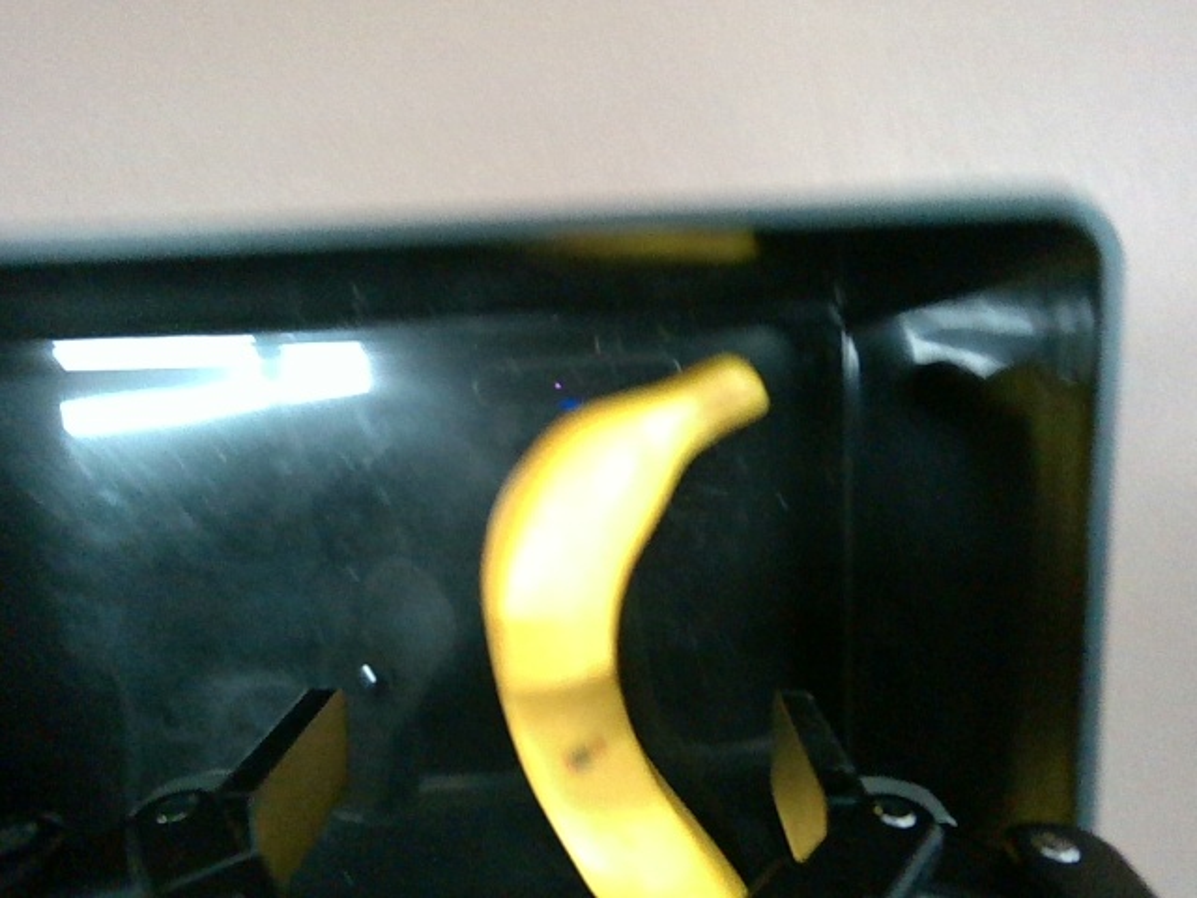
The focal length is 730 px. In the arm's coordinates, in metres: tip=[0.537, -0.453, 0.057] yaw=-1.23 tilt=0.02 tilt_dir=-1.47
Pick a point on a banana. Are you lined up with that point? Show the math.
Banana: at (571, 637)
Spot straight below the gripper: (562, 693)
Gap right in the picture: about 0.002 m
Gap up in the picture: about 0.014 m
Picture right, in the arm's axes = (cos(yaw), sin(yaw)) = (cos(-1.23), sin(-1.23)) = (0.334, -0.942)
Picture up, in the arm's axes = (-sin(yaw), cos(yaw)) = (0.942, 0.334)
Move = gap right * picture right + gap up * picture up = 0.002 * (0.334, -0.942) + 0.014 * (0.942, 0.334) = (0.014, 0.003) m
Goal = tip + move = (0.537, -0.453) + (0.014, 0.003) = (0.551, -0.450) m
Length of the move = sqrt(0.014^2 + 0.003^2) = 0.014 m
Lined up (within 0.02 m)? 0.014 < 0.02, so yes
